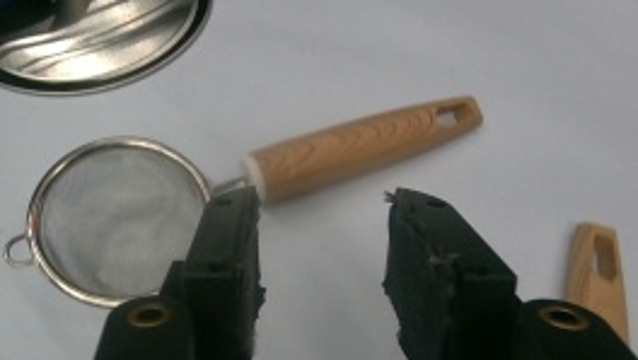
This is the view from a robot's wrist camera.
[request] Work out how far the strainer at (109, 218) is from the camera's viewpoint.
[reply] 0.222 meters.
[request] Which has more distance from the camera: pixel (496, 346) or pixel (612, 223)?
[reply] Pixel (612, 223).
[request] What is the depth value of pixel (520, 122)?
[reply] 0.275 meters.
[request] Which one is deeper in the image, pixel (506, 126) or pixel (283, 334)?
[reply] Pixel (506, 126).
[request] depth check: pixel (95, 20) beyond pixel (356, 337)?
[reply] Yes.
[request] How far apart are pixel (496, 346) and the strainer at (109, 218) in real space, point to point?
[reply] 0.187 meters.
